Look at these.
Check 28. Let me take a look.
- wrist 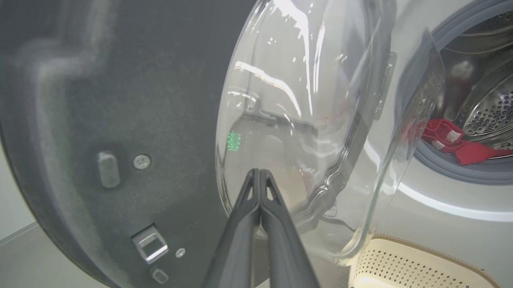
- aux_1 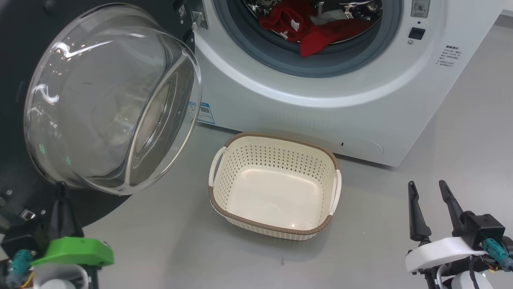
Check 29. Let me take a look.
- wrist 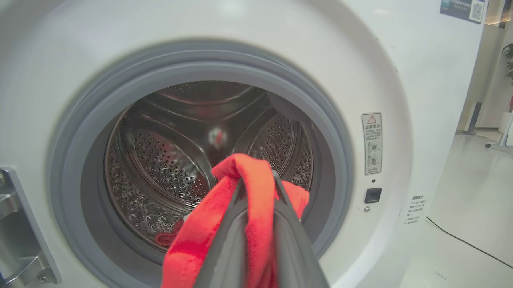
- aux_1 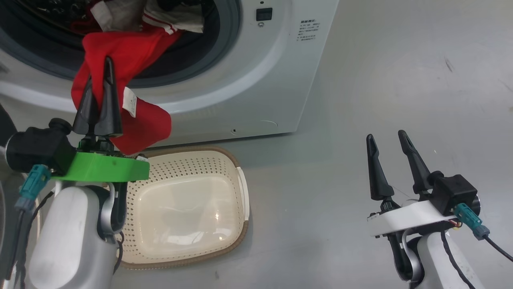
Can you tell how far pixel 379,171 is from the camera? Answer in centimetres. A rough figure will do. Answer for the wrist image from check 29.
That's 23 cm.
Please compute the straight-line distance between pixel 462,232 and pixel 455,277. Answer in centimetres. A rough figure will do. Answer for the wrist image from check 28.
Estimated: 9 cm.
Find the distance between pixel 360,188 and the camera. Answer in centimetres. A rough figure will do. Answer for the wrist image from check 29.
It's about 24 cm away.
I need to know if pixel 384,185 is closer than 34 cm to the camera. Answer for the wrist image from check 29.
Yes
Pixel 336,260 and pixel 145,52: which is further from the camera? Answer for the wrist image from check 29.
Pixel 336,260 is deeper.
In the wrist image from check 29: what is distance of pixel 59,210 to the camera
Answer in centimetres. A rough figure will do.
17 cm from the camera.
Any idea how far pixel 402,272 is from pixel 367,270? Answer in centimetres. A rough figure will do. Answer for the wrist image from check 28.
8 cm
